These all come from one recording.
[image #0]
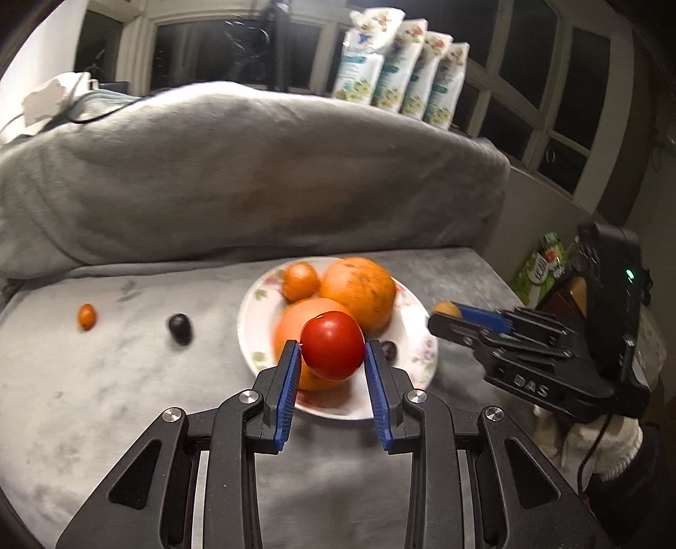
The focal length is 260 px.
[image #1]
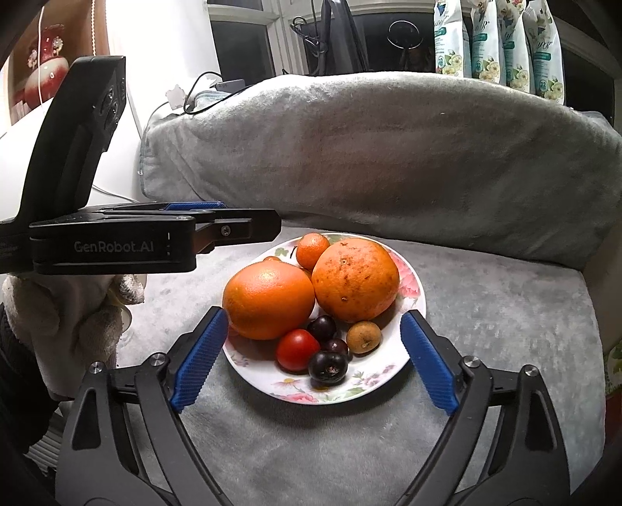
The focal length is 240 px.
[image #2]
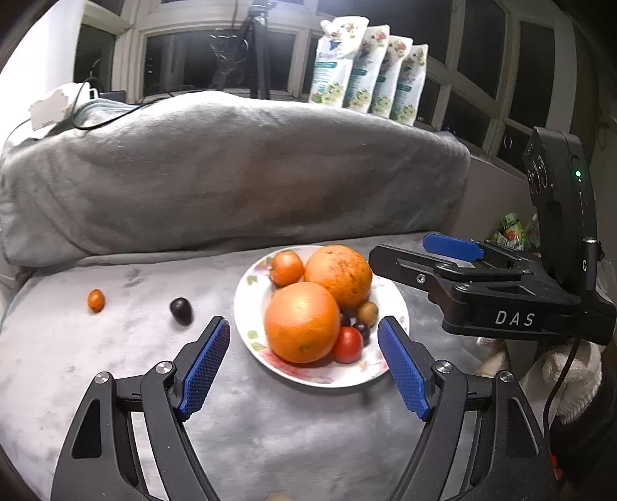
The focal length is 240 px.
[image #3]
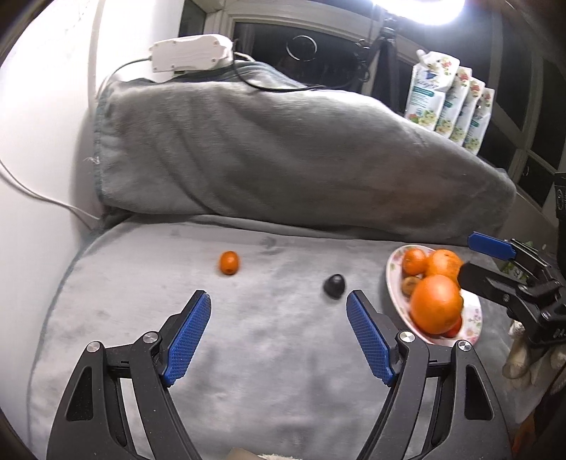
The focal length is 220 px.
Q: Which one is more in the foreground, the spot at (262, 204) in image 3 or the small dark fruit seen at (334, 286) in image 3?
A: the small dark fruit seen at (334, 286) in image 3
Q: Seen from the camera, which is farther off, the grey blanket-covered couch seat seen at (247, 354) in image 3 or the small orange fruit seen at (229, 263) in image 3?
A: the small orange fruit
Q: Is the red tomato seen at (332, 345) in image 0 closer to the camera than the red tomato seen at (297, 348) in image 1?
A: yes
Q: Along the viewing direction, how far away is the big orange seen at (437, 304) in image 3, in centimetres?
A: roughly 17.1cm
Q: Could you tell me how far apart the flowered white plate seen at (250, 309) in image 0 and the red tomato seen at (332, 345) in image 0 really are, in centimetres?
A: roughly 13.4cm
